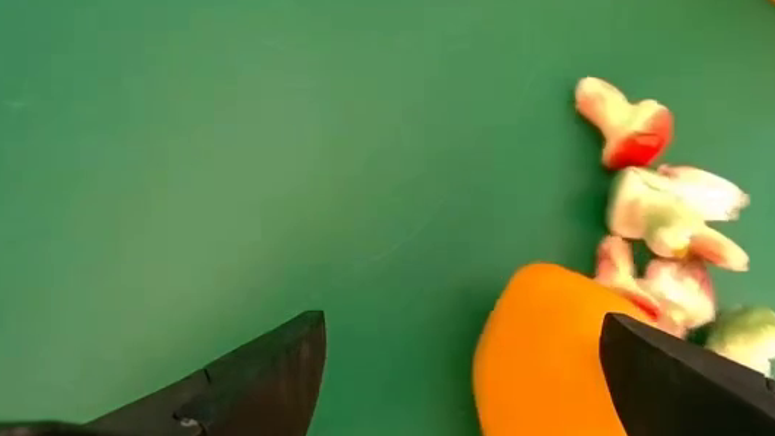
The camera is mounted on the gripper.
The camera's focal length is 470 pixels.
Using the gripper's own axes, the move from the fingertips to the orange lemon-like fruit near x=554, y=392 is 26 mm to the right, 15 mm down and 2 mm back.
